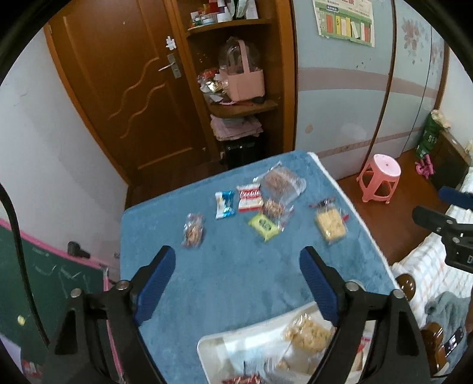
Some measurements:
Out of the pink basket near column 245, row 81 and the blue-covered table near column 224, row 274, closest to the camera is the blue-covered table.
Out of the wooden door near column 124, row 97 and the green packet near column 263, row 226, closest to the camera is the green packet.
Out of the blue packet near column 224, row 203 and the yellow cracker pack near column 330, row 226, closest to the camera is the yellow cracker pack.
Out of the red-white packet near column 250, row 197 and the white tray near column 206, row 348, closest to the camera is the white tray.
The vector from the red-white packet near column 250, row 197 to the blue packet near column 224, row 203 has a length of 72 mm.
